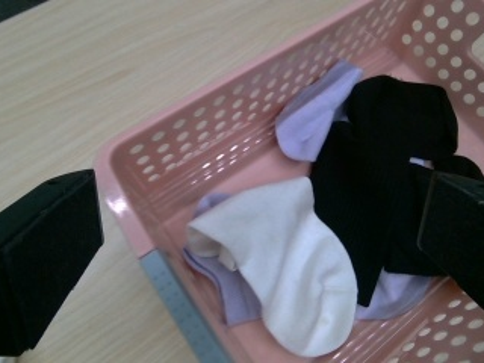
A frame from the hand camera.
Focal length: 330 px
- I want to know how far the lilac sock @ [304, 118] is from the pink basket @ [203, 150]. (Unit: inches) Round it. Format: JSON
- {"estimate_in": 3}
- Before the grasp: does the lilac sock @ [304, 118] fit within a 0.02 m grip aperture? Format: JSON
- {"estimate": false}
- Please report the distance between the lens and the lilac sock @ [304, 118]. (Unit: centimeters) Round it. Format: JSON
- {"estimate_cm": 26}
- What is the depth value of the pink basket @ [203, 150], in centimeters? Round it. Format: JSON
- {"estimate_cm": 25}
